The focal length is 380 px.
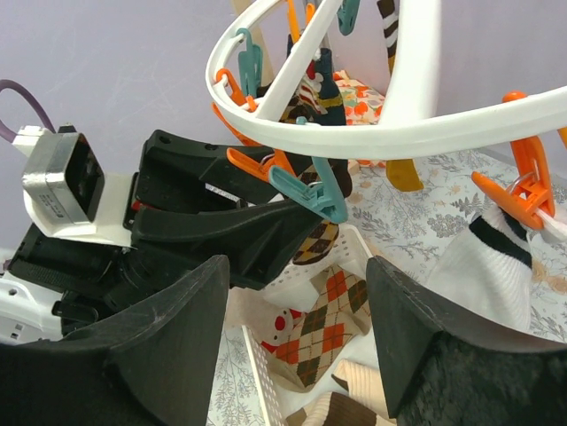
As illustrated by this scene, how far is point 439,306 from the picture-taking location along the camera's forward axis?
91mm

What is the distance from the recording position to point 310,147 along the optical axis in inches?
7.10

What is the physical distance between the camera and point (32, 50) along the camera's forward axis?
23.75 inches

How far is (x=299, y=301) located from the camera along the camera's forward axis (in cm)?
60.5

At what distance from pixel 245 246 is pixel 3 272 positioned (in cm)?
22.4

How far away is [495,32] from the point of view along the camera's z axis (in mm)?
592

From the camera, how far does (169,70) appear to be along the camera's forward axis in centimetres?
74.3

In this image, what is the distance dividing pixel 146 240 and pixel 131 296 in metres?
0.081

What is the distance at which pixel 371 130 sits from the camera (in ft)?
0.524

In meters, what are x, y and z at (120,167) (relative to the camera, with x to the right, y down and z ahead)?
(-0.325, -0.091, 0.776)

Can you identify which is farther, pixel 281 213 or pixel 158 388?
pixel 281 213

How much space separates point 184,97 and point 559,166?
2.336 ft

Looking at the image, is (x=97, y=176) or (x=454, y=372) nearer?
(x=454, y=372)

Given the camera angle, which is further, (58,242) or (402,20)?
(58,242)

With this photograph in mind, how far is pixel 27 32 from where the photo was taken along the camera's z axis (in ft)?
1.933

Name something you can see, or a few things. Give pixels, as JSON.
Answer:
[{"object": "orange clip", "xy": [527, 200]}, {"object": "white sock", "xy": [487, 266]}]

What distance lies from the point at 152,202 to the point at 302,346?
0.377 metres

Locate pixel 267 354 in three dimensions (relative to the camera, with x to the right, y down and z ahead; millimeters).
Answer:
(-21, 200, 541)
